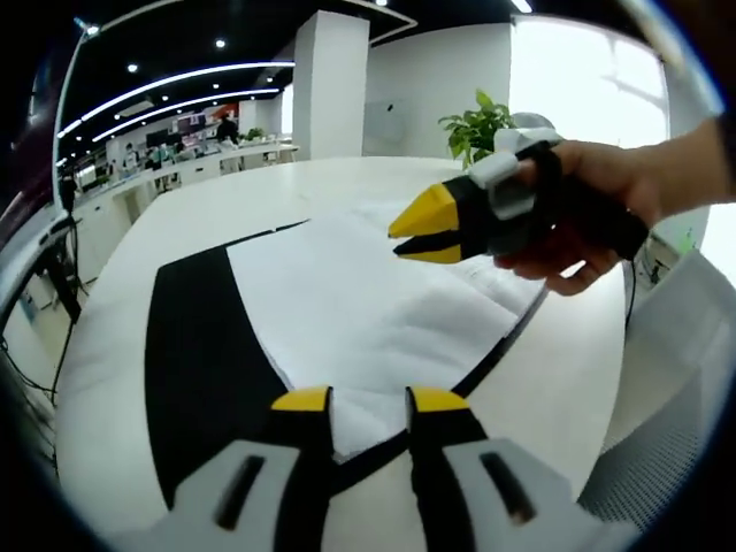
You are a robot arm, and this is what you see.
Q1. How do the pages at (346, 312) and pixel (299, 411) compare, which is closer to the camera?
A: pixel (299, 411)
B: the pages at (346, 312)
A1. A

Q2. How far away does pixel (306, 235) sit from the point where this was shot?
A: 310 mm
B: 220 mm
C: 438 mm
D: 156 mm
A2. A

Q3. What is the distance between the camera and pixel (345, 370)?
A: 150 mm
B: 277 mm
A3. A

